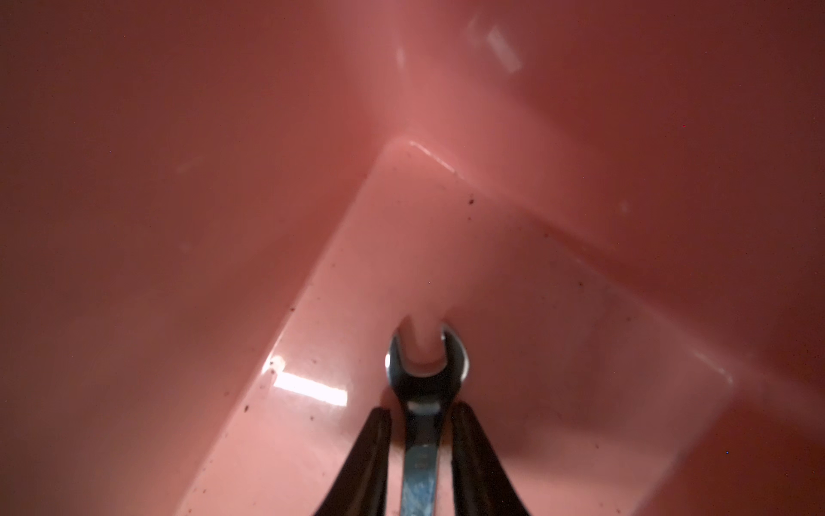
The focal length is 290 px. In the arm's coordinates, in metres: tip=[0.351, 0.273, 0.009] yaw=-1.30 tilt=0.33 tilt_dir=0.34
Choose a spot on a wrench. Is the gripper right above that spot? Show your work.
Wrench: pixel (425, 394)
Where the gripper would land: (413, 422)
Gap right in the image ≈ 0.004 m
Gap up in the image ≈ 0.009 m
Image right, in the arm's axes = (cos(yaw), sin(yaw)) = (cos(-1.30), sin(-1.30)) = (0.267, -0.964)
Image up, in the arm's axes = (-sin(yaw), cos(yaw)) = (0.964, 0.267)
Move = gap right × image right + gap up × image up = 0.004 × (0.267, -0.964) + 0.009 × (0.964, 0.267) = (0.010, -0.001) m
Target = tip + move = (0.351, 0.273) + (0.010, -0.001) = (0.361, 0.272) m
Distance to move = √(0.010² + (-0.001)²) = 0.010 m
Lined up (within 0.02 m)? 0.010 < 0.02, so yes
